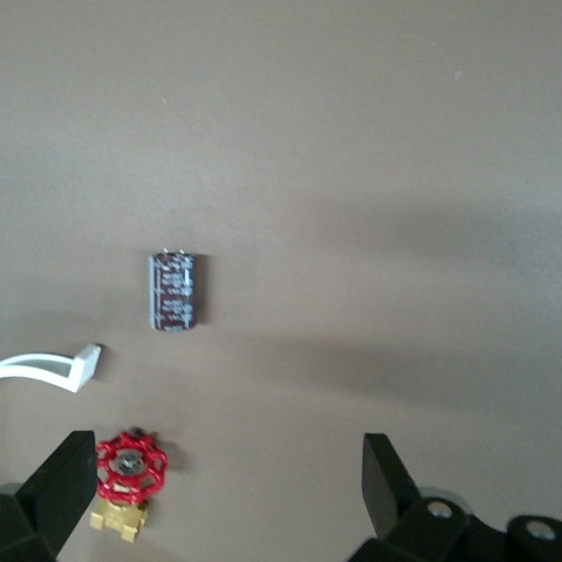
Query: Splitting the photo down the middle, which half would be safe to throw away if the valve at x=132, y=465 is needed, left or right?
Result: right
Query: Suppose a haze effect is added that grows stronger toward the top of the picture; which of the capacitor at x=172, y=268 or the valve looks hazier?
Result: the capacitor
